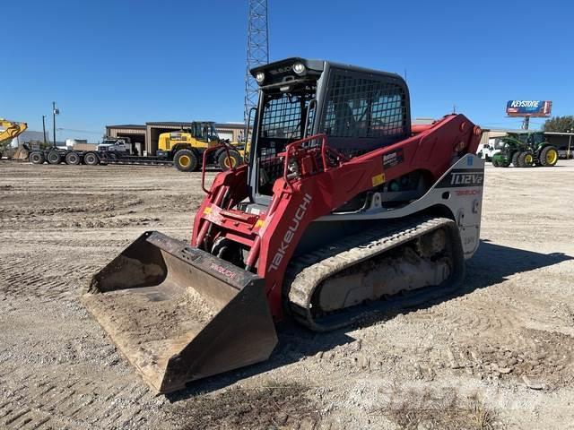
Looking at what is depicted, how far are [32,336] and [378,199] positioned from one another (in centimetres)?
336

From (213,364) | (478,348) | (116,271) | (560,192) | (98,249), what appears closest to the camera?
(213,364)

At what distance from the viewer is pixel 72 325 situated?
167 inches

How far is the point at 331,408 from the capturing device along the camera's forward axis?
308 cm

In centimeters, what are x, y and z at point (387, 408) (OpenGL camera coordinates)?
(65, -124, -309)

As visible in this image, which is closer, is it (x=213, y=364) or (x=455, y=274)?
(x=213, y=364)

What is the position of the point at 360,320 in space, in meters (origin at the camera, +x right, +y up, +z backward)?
(0.67, -0.95, -4.35)

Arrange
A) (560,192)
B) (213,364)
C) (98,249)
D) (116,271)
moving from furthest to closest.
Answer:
(560,192) > (98,249) > (116,271) > (213,364)

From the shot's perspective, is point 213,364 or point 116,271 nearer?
point 213,364

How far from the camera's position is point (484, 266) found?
6512 mm

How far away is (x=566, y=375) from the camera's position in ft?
11.6

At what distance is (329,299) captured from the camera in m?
4.24

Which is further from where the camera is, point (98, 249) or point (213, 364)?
point (98, 249)

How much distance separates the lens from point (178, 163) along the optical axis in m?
24.2

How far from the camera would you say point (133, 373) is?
3445 mm

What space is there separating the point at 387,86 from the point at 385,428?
3.44m

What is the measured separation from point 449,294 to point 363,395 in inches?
92.4

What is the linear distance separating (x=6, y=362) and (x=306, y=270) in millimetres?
2365

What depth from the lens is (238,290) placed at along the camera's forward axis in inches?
138

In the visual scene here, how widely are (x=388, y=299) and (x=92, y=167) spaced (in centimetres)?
2510

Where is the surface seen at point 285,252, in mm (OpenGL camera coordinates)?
(-11, -310, -4008)

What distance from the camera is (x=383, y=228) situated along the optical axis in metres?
4.84

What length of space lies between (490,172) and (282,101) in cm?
2111
